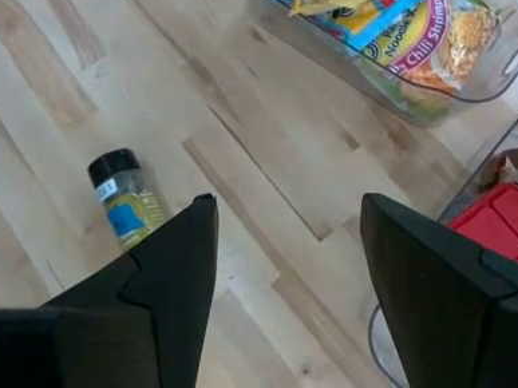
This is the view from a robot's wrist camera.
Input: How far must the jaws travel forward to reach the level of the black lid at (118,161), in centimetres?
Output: Approximately 25.5 cm.
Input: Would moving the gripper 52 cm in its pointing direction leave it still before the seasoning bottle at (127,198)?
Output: No.
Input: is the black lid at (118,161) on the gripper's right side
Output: No.
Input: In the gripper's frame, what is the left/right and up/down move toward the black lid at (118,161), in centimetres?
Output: 13.2 cm left and 9.0 cm down.
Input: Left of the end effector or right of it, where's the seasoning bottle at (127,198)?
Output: Left.
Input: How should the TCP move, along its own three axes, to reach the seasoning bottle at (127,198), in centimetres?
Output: 12.1 cm left, 11.5 cm down and 23.3 cm forward.
